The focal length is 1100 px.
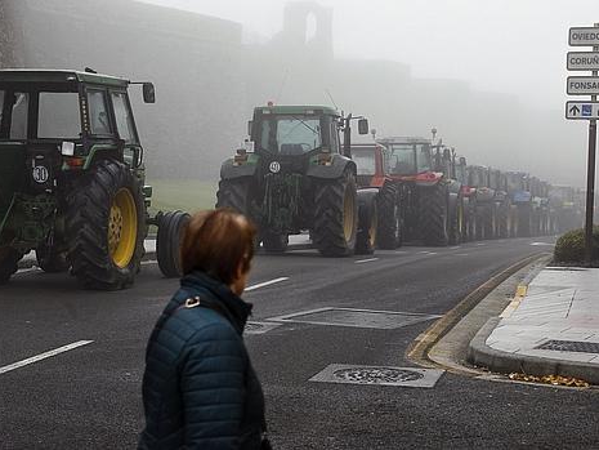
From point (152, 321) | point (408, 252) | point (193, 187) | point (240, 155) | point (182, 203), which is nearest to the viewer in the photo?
point (152, 321)

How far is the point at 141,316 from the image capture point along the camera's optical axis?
10994mm

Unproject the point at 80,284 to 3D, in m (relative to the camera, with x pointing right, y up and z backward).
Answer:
(-2.68, -0.72, -13.43)

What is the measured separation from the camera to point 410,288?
14.7 m

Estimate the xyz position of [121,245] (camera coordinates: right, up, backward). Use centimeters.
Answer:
(-225, -26, -1392)

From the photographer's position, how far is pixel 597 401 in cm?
735

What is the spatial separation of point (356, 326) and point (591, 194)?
7.76 metres

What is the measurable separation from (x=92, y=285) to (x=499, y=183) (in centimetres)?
3000

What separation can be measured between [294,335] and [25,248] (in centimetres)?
477

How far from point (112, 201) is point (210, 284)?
10336mm

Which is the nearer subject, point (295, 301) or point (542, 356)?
point (542, 356)

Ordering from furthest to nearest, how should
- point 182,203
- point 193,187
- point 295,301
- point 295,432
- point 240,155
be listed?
point 193,187 > point 182,203 > point 240,155 > point 295,301 > point 295,432

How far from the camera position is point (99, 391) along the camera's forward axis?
7445 mm

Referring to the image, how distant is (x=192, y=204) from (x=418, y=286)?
88.1ft

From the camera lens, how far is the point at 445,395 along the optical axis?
7493mm

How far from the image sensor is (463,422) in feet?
22.0

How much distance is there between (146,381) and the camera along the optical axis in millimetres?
3047

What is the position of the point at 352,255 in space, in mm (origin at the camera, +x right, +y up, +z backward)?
(1014, -594, -21135)

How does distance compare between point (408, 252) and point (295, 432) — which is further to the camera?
point (408, 252)

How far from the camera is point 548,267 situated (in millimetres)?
17113

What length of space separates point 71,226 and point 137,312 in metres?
1.81

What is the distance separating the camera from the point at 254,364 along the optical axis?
28.2 ft

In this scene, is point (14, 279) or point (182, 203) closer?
point (14, 279)
